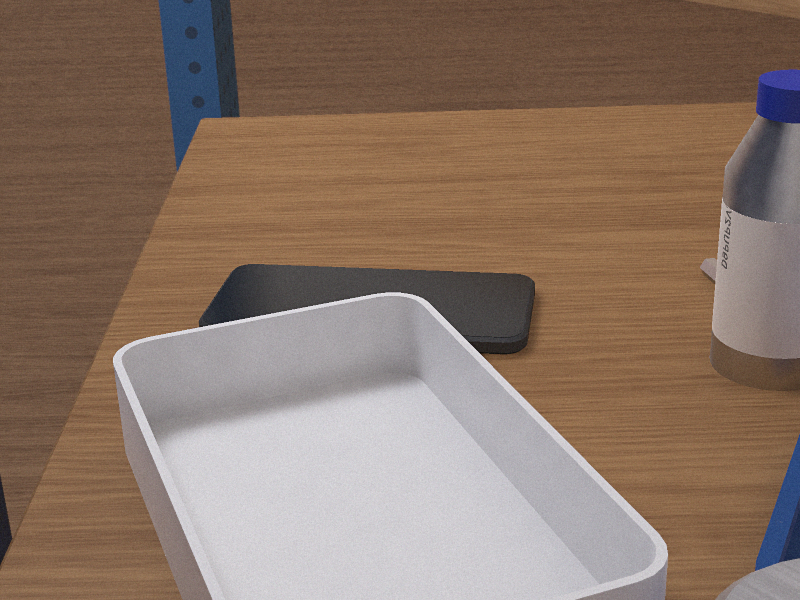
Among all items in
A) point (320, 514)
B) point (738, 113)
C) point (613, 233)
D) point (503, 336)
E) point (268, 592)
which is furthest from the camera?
point (738, 113)

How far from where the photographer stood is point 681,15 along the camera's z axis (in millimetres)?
3881

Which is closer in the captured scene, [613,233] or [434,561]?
[434,561]

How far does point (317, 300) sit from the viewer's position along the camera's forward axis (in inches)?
24.10

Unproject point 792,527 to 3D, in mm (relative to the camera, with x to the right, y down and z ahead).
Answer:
(133, 77, 441)

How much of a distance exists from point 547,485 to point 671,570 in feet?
0.16

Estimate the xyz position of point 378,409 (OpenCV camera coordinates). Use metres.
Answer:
(-0.009, 0.044, 0.528)

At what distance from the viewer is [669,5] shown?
4005 millimetres

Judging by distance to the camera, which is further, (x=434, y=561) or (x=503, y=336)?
(x=503, y=336)

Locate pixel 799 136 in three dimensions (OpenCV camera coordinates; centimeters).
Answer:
(15.4, -6.3, 50.2)

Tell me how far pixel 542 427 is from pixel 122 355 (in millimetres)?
166

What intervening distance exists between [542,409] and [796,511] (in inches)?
4.64

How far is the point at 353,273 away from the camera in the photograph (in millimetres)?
639

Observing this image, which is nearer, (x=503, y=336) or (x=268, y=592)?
(x=268, y=592)

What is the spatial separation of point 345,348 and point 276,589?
0.465 feet

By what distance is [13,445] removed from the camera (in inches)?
68.97

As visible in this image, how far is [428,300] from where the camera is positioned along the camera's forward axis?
609 millimetres

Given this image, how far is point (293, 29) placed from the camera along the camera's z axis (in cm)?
386.4

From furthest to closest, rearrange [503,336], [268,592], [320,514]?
[503,336]
[320,514]
[268,592]

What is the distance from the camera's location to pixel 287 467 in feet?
1.61

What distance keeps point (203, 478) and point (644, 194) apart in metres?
0.36

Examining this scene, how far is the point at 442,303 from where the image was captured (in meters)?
0.60

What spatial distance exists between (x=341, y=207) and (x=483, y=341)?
0.652 feet
